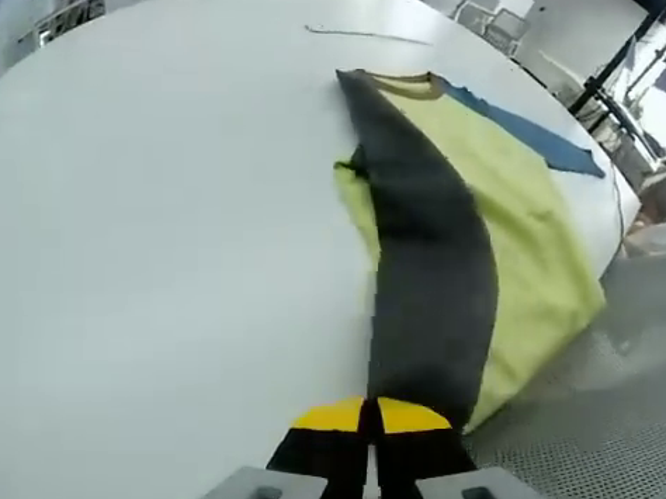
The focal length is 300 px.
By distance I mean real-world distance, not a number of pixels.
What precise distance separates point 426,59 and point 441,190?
1.310ft

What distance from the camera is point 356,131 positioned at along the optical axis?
0.269m

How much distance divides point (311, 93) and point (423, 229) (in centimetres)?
21.1

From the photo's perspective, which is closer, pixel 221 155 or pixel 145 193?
pixel 145 193

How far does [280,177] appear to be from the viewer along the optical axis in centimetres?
23.1

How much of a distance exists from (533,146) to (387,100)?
27.7cm

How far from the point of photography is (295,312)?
0.179m

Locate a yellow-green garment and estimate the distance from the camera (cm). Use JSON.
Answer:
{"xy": [524, 236], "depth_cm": 24.7}

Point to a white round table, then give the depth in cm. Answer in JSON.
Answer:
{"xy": [132, 243], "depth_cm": 17.9}

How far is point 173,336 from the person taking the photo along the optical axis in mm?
156

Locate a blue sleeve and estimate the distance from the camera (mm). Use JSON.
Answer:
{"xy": [531, 134], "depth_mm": 401}

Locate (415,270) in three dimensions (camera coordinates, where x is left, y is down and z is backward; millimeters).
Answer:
(-53, 14, -188)

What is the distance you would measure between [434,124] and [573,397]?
0.333 meters

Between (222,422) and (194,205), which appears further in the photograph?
(194,205)

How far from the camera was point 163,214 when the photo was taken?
0.641 feet

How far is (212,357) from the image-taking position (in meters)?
0.155

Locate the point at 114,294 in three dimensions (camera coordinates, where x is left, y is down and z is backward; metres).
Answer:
(0.149, 0.026, -0.159)

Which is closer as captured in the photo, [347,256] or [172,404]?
[172,404]

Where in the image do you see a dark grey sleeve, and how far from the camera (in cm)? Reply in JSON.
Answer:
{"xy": [433, 256], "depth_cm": 19.2}

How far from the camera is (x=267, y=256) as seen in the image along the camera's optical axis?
0.194 meters

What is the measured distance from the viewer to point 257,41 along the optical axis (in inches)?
14.59
